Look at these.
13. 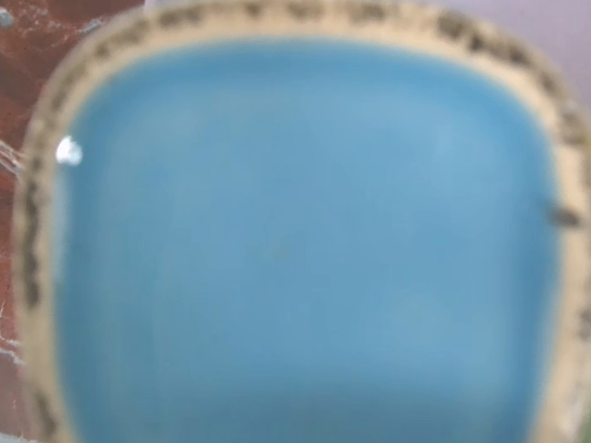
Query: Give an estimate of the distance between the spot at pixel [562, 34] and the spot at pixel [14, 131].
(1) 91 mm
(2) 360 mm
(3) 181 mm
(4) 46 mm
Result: 3
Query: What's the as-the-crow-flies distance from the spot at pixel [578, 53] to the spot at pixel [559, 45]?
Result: 6 mm
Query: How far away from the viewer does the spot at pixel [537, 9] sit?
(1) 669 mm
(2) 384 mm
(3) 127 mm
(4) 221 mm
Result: 3
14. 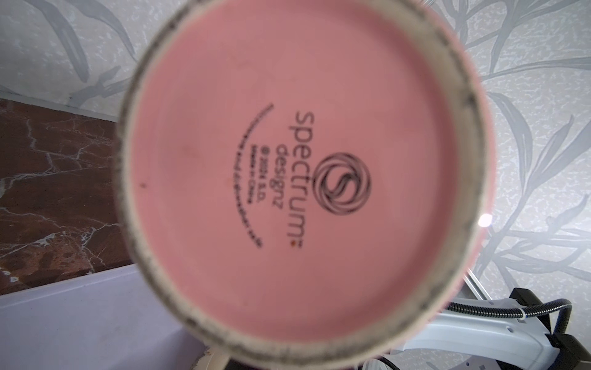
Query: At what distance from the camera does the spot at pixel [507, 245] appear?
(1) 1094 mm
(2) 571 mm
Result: 2
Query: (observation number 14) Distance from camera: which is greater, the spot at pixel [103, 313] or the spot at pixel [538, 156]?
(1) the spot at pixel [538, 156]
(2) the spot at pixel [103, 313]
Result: 1
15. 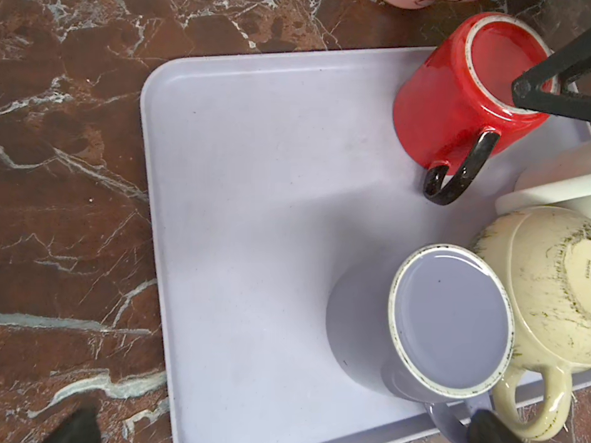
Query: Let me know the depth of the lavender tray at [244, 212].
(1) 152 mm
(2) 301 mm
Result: 2
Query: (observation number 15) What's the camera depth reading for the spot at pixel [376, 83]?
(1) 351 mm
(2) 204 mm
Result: 1
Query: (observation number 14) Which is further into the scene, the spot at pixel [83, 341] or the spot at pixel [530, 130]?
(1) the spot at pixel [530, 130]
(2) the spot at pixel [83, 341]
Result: 1
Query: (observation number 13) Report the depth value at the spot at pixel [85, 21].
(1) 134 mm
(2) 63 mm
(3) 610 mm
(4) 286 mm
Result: 1
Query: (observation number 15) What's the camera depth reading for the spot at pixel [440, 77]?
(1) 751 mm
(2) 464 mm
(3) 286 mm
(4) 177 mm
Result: 3
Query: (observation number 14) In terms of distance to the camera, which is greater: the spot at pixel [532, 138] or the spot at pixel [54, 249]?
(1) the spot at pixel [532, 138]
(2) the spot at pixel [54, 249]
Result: 1
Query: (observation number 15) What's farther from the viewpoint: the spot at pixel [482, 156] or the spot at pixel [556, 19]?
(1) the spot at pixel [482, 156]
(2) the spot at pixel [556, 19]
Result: 2
